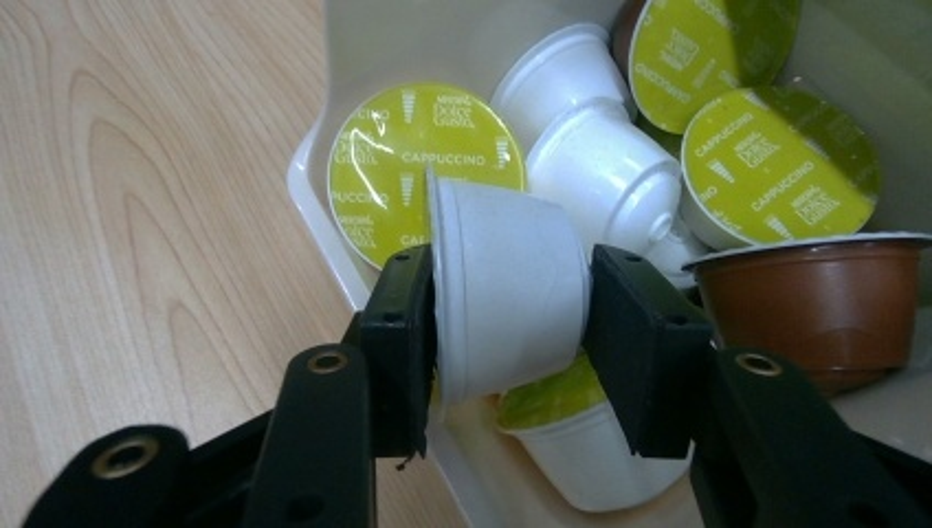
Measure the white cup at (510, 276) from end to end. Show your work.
Physical span ≈ 3.9 cm
Edge pixels: (506, 190), (516, 386)
Apparent span = √((516 − 506)² + (386 − 190)²) = 196 px
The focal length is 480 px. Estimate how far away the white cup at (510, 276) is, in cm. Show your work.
Depth = focal length × physical span / apparent span = 480 × 3.9 / 196 = 9.6 cm
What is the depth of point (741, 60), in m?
0.14
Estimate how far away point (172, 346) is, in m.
0.16
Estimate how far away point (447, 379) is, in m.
0.09
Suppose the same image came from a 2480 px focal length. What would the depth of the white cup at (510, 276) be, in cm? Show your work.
Depth = focal length × physical span / apparent span = 2480 × 3.9 / 196 = 49.3 cm
